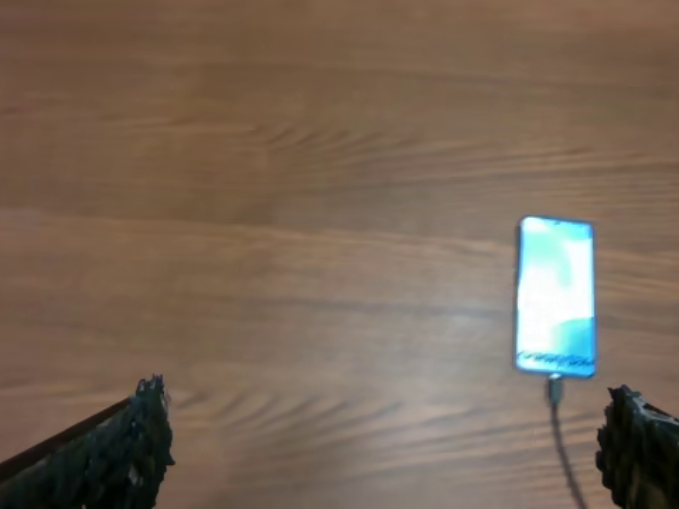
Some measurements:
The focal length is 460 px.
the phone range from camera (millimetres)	451
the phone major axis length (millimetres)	163
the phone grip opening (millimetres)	79
